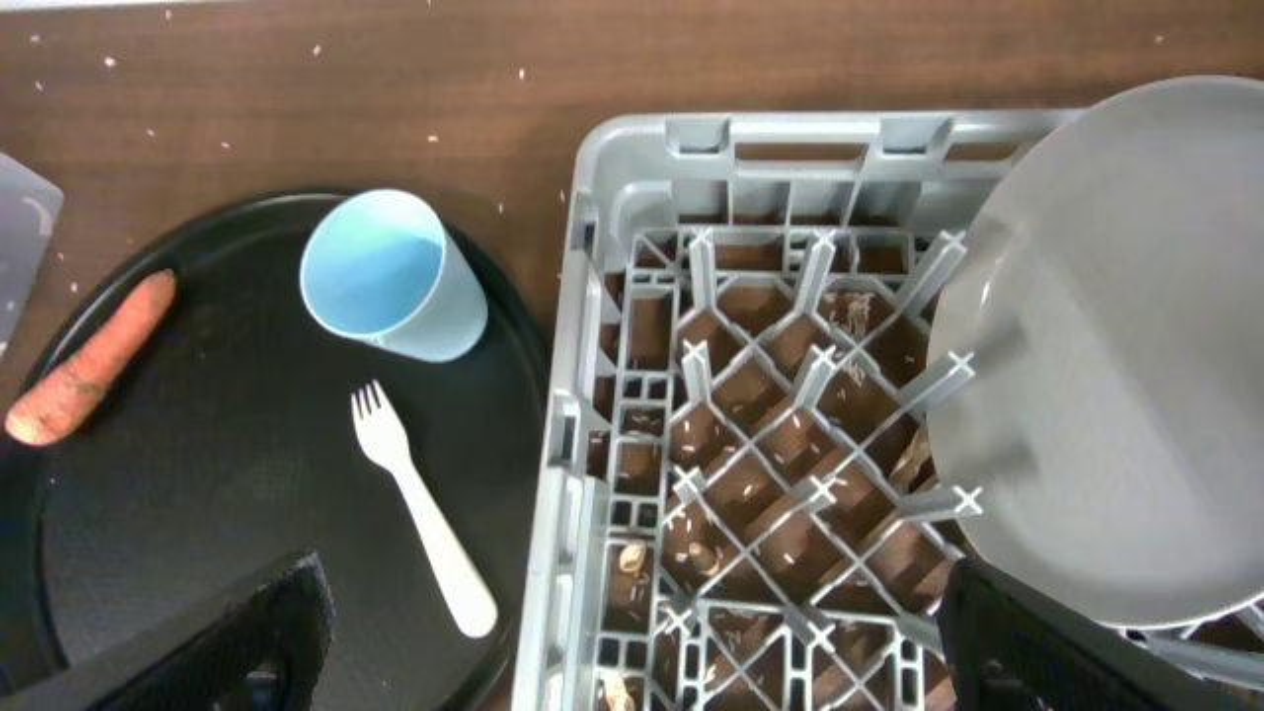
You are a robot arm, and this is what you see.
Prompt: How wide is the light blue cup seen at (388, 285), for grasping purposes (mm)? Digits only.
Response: 92

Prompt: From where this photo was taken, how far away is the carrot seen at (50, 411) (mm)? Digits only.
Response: 383

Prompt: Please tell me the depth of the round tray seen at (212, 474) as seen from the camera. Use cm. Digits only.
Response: 38.4

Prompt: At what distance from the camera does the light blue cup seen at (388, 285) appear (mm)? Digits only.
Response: 356

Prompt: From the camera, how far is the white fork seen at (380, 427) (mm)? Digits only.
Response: 366

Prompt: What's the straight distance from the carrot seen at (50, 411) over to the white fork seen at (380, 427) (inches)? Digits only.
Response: 8.2

